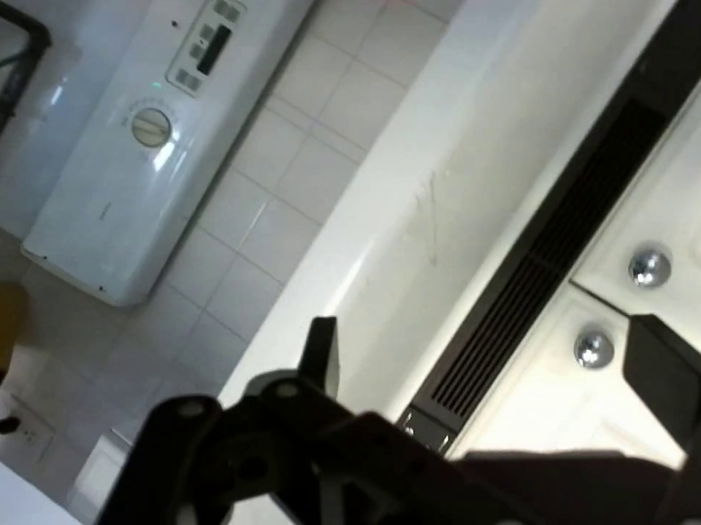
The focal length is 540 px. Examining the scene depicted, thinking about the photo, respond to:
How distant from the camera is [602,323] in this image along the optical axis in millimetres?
425

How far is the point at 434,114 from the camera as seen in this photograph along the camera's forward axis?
0.306 meters

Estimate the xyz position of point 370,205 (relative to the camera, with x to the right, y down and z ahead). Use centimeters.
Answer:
(1.2, -3.4, 31.9)

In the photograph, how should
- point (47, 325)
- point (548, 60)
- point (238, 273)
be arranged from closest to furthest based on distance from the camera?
point (548, 60)
point (238, 273)
point (47, 325)

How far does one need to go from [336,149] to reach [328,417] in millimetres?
785

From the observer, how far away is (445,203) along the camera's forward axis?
0.338 metres

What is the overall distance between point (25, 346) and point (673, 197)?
1.017 m

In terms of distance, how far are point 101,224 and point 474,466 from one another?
0.830 meters

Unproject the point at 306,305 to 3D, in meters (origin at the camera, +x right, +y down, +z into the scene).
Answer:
(-0.027, 0.027, 0.332)

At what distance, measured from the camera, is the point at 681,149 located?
16.28 inches

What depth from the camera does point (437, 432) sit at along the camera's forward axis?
1.480 feet

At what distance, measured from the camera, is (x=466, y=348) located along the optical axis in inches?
17.53

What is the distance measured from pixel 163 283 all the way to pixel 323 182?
0.319m

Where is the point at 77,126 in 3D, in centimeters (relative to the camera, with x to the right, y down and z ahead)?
(-41.9, -20.9, 85.6)

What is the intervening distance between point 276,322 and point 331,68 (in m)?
0.627

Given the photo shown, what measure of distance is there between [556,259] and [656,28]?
0.663 ft

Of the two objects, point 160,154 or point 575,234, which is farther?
point 160,154

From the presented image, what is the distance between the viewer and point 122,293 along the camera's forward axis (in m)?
0.834

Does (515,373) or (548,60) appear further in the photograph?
(515,373)

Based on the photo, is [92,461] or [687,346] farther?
[92,461]

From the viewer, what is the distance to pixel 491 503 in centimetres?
7.3

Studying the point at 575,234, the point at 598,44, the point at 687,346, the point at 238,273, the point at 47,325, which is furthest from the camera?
the point at 47,325

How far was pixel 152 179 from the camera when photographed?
0.804 metres
